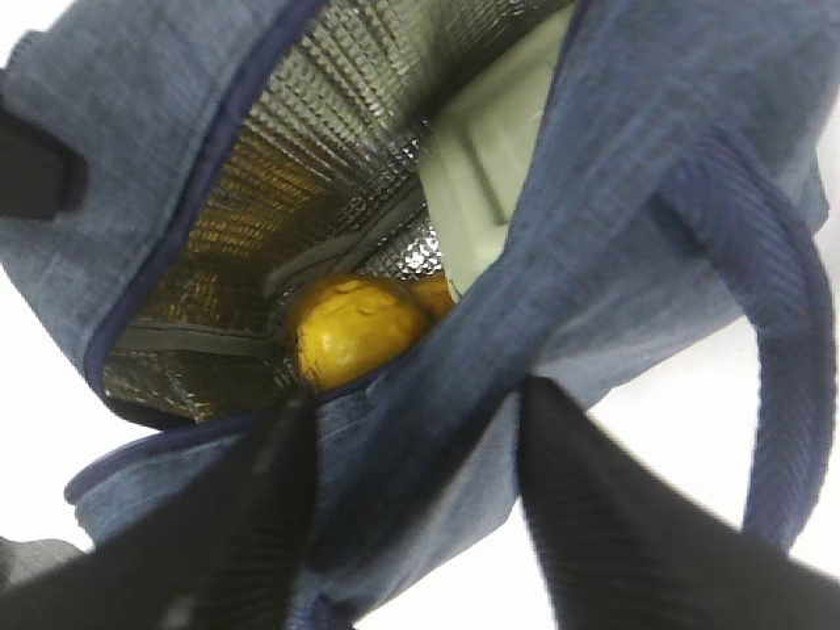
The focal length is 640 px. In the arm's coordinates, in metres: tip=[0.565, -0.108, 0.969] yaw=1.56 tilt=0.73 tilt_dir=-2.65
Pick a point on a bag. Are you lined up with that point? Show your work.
Bag: at (654, 145)
Spot straight below the gripper: (416, 426)
Gap right in the image ≈ 0.046 m
Gap up in the image ≈ 0.046 m
Image right, in the arm's axes = (cos(yaw), sin(yaw)) = (cos(1.56), sin(1.56)) = (0.011, 1.000)
Image up, in the arm's axes = (-sin(yaw), cos(yaw)) = (-1.000, 0.011)
Move = gap right × image right + gap up × image up = 0.046 × (0.011, 1.000) + 0.046 × (-1.000, 0.011) = (-0.045, 0.047) m
Target = tip + move = (0.565, -0.108) + (-0.045, 0.047) = (0.520, -0.061) m
Length of the move = √((-0.045)² + 0.047²) = 0.065 m
Lined up (within 0.02 m)? 0.065 ≥ 0.02, so no
